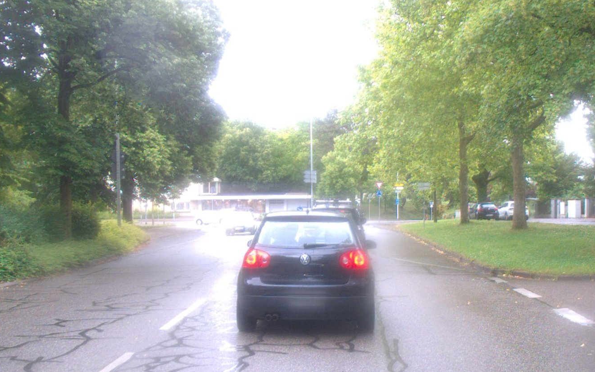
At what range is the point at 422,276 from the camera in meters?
16.5

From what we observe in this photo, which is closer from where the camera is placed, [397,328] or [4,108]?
[397,328]

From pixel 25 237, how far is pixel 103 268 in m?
2.19

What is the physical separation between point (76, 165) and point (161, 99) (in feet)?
16.2

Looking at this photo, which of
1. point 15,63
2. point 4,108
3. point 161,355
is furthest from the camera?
point 4,108

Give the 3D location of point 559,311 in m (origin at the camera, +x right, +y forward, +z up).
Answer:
(4.02, 10.83, -1.84)

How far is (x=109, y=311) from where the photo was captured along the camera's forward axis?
1112 cm

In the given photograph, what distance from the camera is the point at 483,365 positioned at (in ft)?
23.0

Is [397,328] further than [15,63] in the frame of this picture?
No

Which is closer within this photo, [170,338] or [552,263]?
[170,338]

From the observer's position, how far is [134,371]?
6.92m

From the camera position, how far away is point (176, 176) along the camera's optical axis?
54.4m

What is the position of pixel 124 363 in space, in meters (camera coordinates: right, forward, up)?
(-1.70, 7.22, -1.67)

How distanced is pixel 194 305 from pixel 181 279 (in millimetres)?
4672

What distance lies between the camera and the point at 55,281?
1681cm

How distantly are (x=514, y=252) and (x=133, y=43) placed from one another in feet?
43.0

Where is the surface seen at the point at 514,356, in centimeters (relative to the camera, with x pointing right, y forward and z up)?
(231, 753, -173)

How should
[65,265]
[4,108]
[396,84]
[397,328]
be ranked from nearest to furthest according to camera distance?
1. [397,328]
2. [65,265]
3. [4,108]
4. [396,84]

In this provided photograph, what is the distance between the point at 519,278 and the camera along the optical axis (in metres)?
16.5

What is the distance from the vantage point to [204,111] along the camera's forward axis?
2619 centimetres

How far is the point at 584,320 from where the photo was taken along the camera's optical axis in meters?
9.85

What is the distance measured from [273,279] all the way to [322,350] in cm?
104

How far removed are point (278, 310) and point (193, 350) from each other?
3.65 feet
